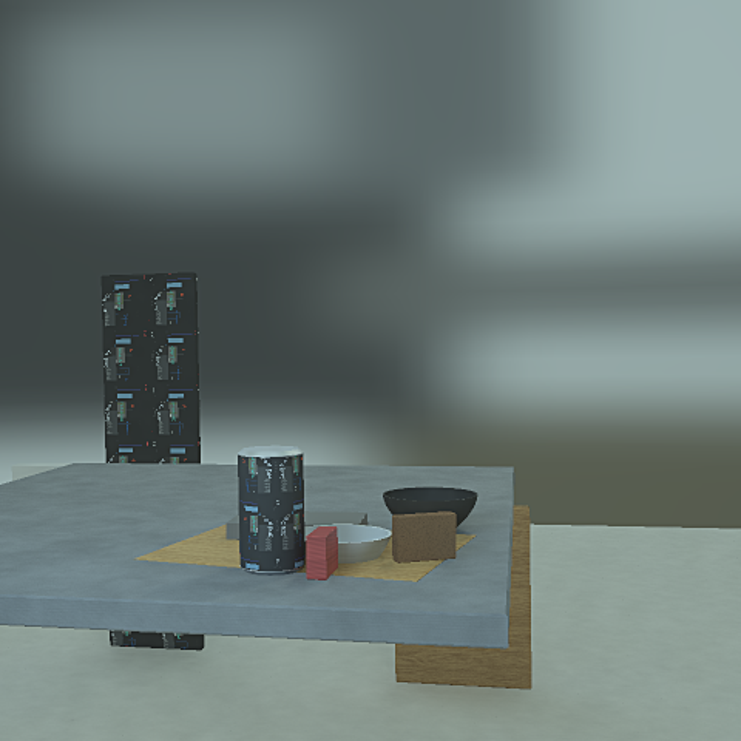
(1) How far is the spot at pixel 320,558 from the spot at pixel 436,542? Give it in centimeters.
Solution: 15 cm
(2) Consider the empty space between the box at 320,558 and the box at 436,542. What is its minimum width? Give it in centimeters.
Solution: 7 cm
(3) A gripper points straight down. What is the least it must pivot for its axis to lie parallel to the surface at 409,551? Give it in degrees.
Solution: 0 deg
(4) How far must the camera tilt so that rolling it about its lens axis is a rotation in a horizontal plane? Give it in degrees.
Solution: 88 deg
